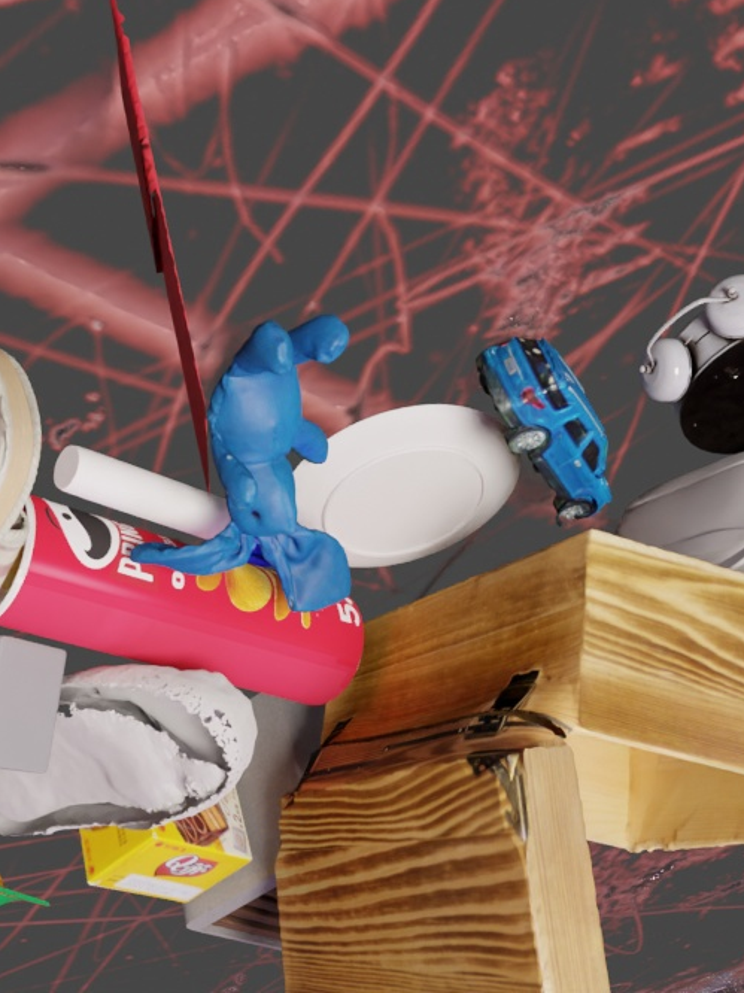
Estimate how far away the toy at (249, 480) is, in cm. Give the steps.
Opposite edges: (306, 321), (306, 612)
Real size ≈ 13.6 cm
Size in pixels = 612 - 321 = 291 px
Focal length ≈ 1370 px
Distance from the camera = focal length · real size / size in pixels = 1370 · 13.6 / 291 = 64.0 cm
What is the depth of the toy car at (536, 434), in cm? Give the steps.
Opposite edges: (507, 341), (595, 515)
Real size ≈ 9.8 cm
Size in pixels = √((595 - 507)² + (515 - 341)²) = 195 px
Distance from the camera = focal length · real size / size in pixels = 1370 · 9.8 / 195 = 68.9 cm
